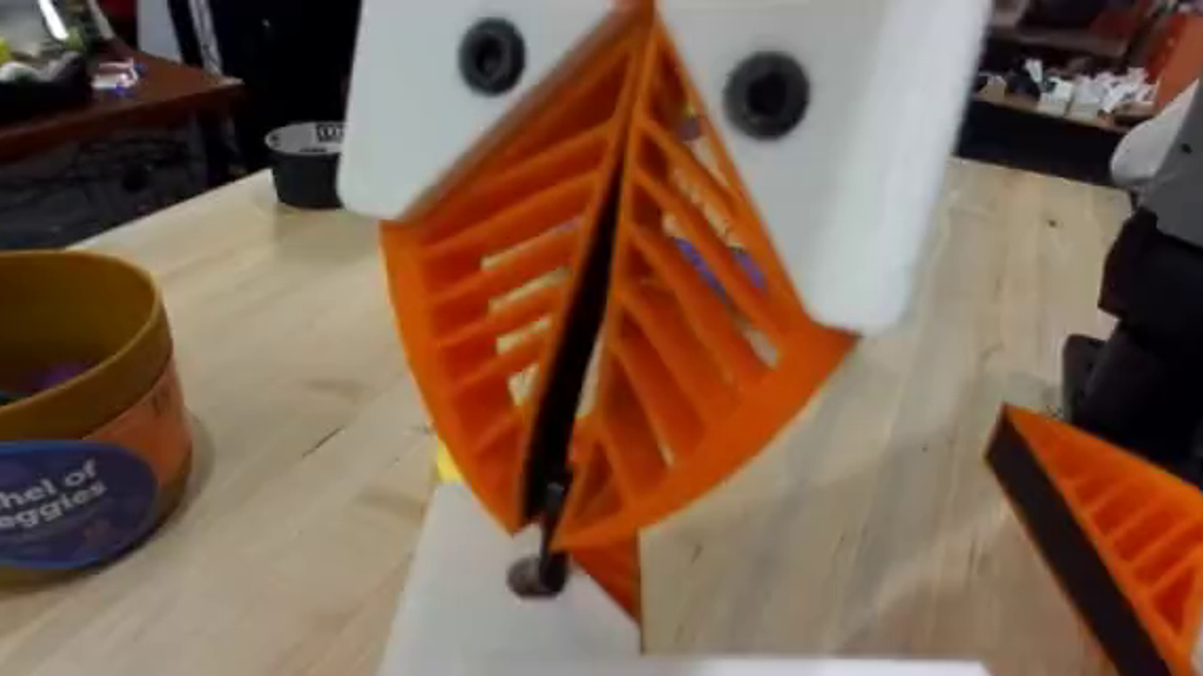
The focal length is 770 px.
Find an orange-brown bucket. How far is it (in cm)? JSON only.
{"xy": [75, 408], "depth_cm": 29.8}
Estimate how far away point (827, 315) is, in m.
0.12
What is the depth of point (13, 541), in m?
0.31
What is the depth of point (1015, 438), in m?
0.20
